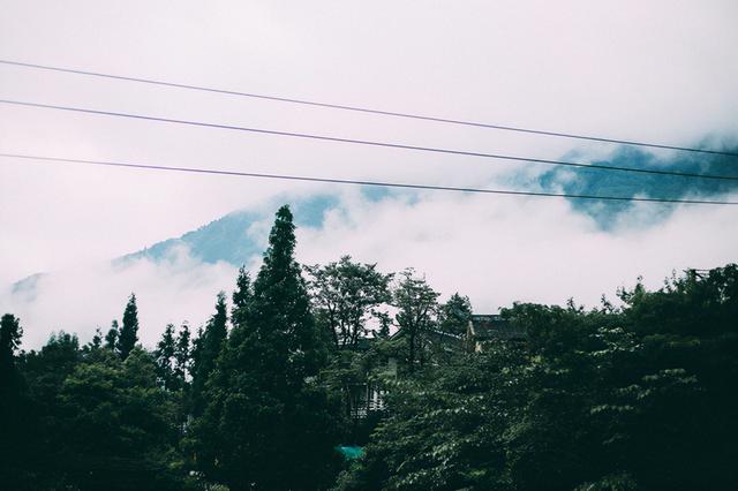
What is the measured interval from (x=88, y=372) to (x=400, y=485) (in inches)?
579

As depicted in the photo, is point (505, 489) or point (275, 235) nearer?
point (505, 489)

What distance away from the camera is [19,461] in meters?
15.3

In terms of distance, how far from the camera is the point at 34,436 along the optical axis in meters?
16.2

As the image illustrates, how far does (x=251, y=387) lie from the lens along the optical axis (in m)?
21.8

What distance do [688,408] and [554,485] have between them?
354 cm

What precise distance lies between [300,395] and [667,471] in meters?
15.8

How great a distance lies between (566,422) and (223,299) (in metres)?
47.2

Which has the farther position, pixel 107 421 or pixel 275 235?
pixel 275 235

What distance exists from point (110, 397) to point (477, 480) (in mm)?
15971

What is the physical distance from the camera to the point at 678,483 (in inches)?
387

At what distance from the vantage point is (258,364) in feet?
74.2

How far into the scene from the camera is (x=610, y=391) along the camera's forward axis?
1045 centimetres

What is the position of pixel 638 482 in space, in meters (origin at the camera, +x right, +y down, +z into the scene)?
(5.50, 4.84, 9.70)

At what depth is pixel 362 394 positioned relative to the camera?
3788 centimetres

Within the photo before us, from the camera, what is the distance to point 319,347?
24500 mm

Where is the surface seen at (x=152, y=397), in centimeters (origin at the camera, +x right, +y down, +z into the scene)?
(-987, 692, 2170)

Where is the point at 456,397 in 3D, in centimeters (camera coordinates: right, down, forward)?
(268, 466, 1462)

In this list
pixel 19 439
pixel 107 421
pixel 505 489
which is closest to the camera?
pixel 505 489

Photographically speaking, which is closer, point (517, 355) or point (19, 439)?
point (517, 355)

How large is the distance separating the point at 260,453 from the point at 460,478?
10444mm

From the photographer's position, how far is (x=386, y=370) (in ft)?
85.0

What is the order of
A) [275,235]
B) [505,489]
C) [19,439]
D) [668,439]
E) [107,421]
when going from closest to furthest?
[668,439] < [505,489] < [19,439] < [107,421] < [275,235]
